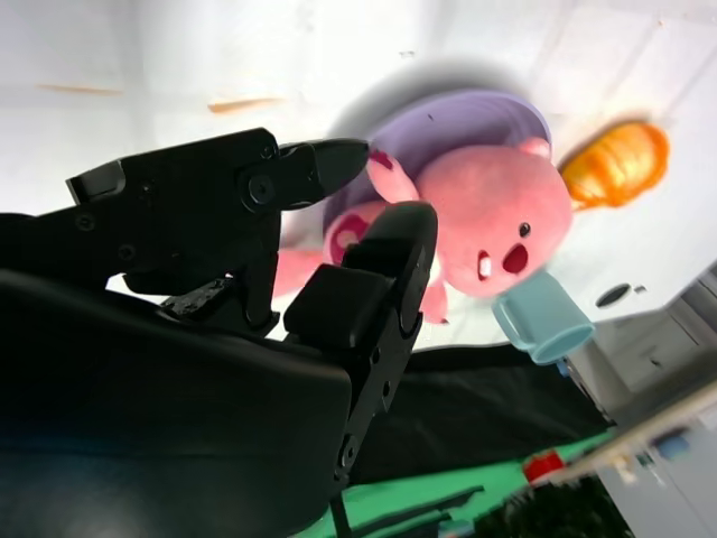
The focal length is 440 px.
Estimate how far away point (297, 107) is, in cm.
28.4
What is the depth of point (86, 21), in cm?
21.4
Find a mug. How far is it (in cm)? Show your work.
Position in the image: (536, 313)
Endpoints: (511, 340), (570, 300)
Apparent span = sqrt((570 - 511)**2 + (340 - 300)**2) = 71 px
Physical span ~ 8.1 cm
Depth = focal length * physical span / apparent span = 440 * 8.1 / 71 = 50.2 cm
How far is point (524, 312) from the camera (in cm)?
50.5
